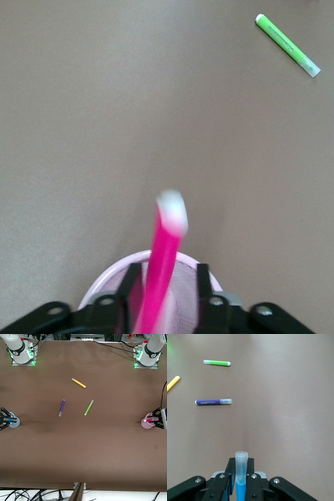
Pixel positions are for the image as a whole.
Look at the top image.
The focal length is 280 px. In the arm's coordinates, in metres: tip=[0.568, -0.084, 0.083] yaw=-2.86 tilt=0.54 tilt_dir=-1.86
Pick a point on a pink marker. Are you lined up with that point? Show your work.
Pink marker: pixel (160, 267)
Where the gripper would land: (168, 279)
Gap right in the image ≈ -0.005 m
Gap up in the image ≈ 0.007 m
Image right, in the arm's axes = (cos(yaw), sin(yaw)) = (cos(-2.86), sin(-2.86)) = (-0.961, -0.278)
Image up, in the arm's axes = (-sin(yaw), cos(yaw)) = (0.278, -0.961)
Move = gap right · image right + gap up · image up = -0.005 · (-0.961, -0.278) + 0.007 · (0.278, -0.961) = (0.007, -0.005) m
Target = tip + move = (0.568, -0.084) + (0.007, -0.005) = (0.575, -0.089) m
Length of the move = √(0.007² + (-0.005)²) = 0.009 m
Lined up (within 0.02 m)? 0.009 < 0.02, so yes
